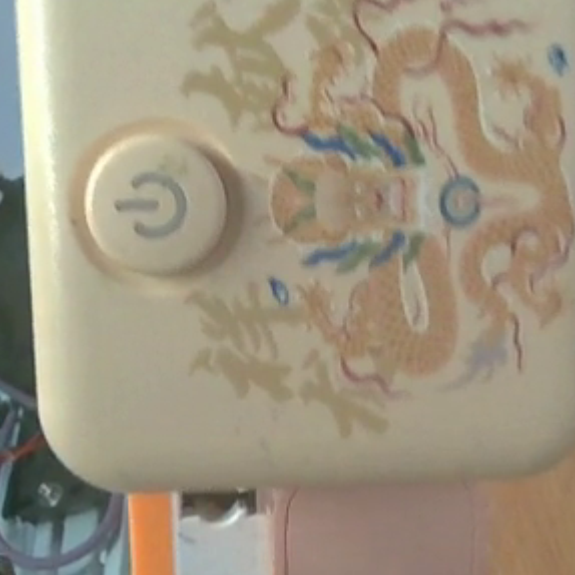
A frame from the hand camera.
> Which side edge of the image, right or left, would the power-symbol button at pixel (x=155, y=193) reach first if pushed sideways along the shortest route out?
left
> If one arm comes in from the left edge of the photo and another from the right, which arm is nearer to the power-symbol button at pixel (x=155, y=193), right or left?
left
